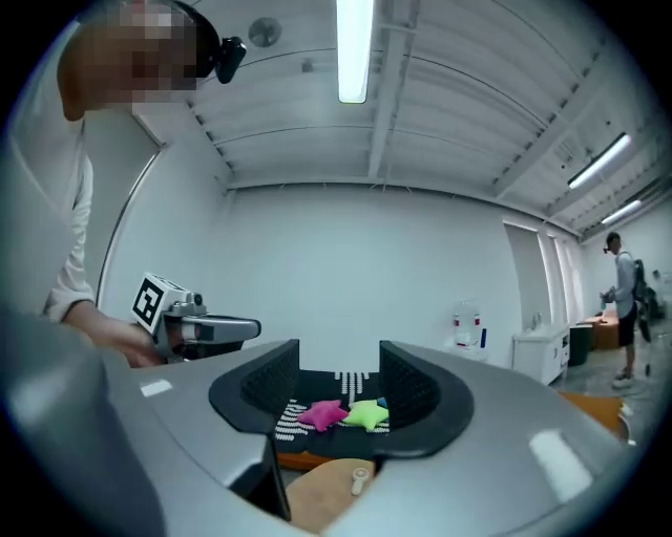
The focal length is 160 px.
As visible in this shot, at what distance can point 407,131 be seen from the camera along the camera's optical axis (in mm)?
1256

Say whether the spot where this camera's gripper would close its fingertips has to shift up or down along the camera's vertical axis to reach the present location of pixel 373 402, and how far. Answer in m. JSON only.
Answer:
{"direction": "down", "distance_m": 0.988}

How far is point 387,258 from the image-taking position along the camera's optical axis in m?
1.611

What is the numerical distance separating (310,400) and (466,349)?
1478mm

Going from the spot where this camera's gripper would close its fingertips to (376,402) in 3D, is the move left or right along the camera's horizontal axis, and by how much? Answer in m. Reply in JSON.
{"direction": "right", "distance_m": 0.307}

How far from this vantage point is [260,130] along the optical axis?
1.277 metres

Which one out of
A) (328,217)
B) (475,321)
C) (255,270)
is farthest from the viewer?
(328,217)

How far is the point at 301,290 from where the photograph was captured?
5.029 ft

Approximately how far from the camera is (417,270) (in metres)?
1.572

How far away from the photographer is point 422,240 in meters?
1.670

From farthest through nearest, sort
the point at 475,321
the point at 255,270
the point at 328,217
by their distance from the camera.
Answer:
the point at 328,217 > the point at 255,270 > the point at 475,321

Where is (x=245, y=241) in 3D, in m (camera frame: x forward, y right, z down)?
(1.699, -1.087, -0.274)

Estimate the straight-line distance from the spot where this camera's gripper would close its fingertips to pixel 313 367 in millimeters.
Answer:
1529

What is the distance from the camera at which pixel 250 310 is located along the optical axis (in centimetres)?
147.5

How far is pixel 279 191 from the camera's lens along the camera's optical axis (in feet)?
6.260

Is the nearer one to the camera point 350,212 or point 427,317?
point 427,317

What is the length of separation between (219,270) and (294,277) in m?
0.938

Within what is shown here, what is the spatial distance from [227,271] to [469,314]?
8.419ft

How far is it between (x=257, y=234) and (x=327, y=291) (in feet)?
3.441

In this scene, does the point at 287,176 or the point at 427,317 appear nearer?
the point at 427,317

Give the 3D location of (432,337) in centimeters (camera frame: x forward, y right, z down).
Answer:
(137.2, 93.8, 72.1)

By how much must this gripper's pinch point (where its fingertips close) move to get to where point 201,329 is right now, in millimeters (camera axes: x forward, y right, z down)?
(44, -160, 26)

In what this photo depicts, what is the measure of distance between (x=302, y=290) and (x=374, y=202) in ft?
4.264

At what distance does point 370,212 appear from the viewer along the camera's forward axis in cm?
178.1

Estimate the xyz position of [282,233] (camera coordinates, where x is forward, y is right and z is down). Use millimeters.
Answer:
(1717, -619, -358)

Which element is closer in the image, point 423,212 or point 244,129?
point 244,129

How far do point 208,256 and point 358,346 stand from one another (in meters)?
1.994
